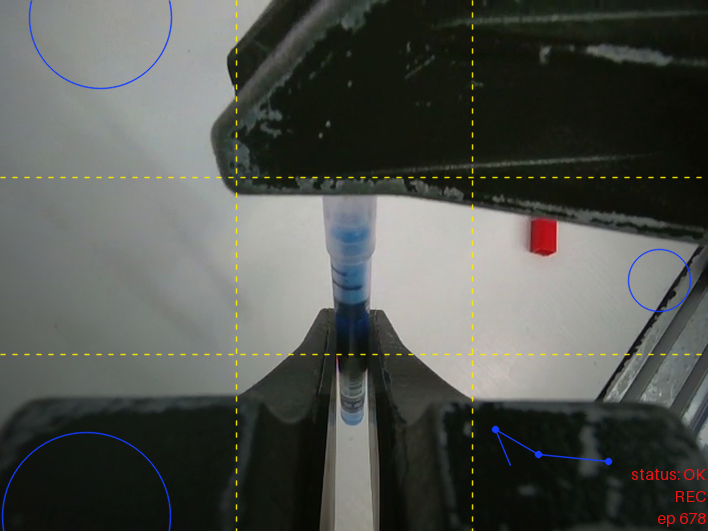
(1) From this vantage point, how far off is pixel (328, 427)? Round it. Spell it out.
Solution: eight centimetres
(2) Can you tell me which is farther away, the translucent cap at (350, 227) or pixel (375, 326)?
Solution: pixel (375, 326)
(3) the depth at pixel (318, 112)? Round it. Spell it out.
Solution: six centimetres
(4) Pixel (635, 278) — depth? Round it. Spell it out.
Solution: thirty centimetres
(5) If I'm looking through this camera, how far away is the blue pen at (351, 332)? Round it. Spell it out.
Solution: twelve centimetres
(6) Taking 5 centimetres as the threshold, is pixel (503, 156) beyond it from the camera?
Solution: yes
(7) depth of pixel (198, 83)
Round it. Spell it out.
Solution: twenty-seven centimetres
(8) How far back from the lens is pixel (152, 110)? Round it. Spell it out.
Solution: twenty-six centimetres
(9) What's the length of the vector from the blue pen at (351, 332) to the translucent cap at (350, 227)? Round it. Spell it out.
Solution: four centimetres
